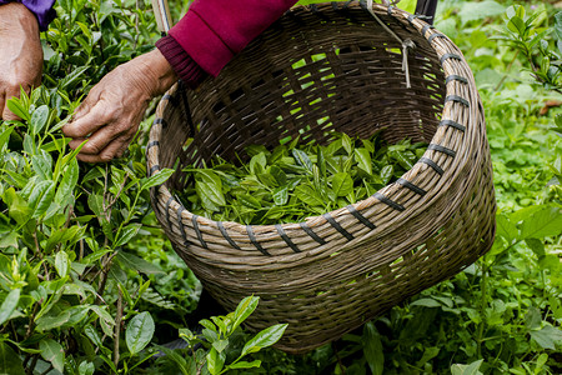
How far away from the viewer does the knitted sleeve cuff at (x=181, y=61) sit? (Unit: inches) 45.5
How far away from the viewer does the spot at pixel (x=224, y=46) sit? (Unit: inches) 45.8
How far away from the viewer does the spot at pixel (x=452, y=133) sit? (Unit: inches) 39.3
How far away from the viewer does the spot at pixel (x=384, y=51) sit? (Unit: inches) 50.1
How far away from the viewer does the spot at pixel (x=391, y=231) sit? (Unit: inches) 38.7
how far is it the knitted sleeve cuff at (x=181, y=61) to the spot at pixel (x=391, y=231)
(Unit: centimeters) 36.7
